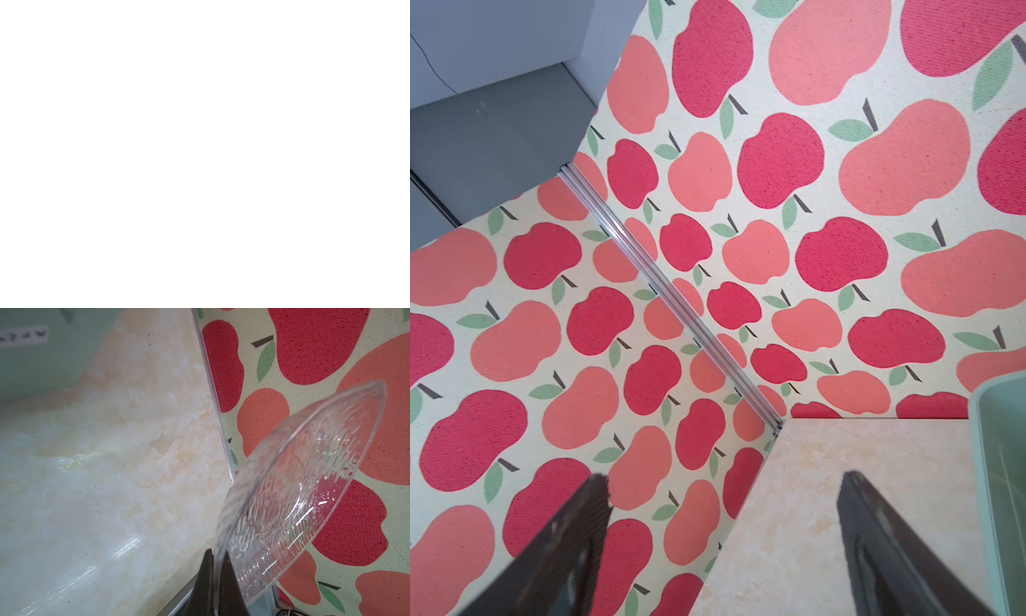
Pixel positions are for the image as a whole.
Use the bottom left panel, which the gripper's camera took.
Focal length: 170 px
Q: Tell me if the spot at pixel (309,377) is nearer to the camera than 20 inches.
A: Yes.
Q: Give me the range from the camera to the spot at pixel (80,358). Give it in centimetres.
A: Roughly 15.5 centimetres.
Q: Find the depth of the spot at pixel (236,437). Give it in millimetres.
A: The depth is 432 millimetres.
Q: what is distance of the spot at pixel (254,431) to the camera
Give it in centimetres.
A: Roughly 38.9 centimetres from the viewpoint.
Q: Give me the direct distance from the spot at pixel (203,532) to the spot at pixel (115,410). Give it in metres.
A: 0.243 metres or so.
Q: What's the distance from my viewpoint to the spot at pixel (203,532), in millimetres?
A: Roughly 333 millimetres from the viewpoint.
